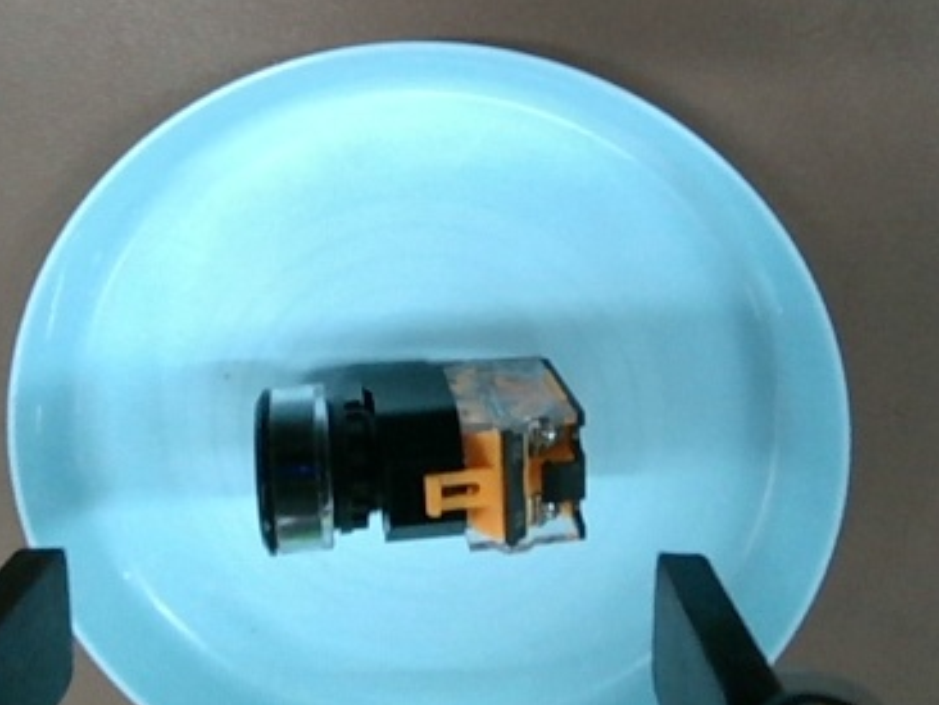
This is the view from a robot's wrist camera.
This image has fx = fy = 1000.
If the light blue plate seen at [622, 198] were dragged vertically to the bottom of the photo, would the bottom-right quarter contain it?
Yes
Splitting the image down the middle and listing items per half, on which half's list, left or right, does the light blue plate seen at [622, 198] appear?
Right
